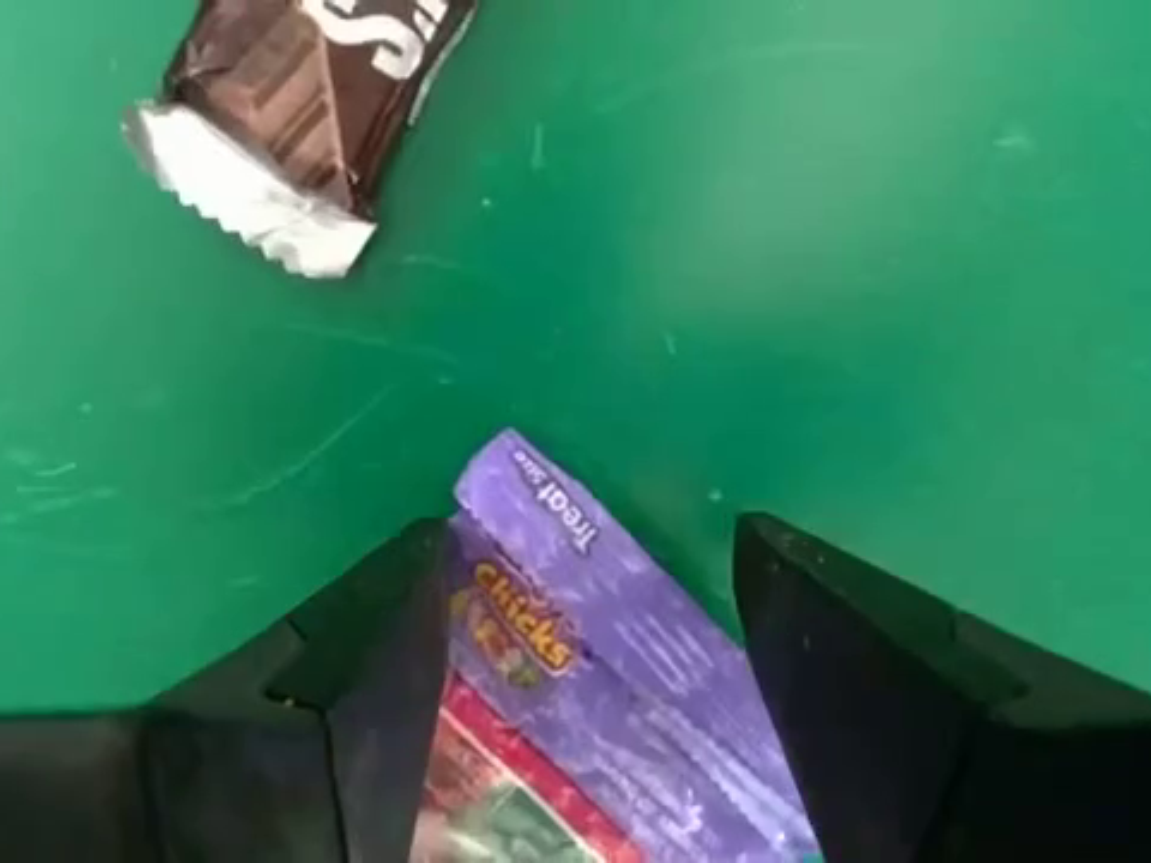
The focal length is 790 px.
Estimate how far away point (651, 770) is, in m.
0.111
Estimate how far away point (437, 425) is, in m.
0.111
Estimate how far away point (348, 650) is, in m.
0.067
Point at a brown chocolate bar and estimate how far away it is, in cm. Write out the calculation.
Location: (300, 75)
Edges: (182, 45), (396, 142)
Size in pixels = √((396 − 182)² + (142 − 45)²) = 235 px
Actual size ≈ 2.7 cm
Depth = focal length × actual size / size in pixels = 790 × 2.7 / 235 = 9.1 cm
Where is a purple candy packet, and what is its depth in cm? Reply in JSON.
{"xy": [603, 708], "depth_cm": 11.0}
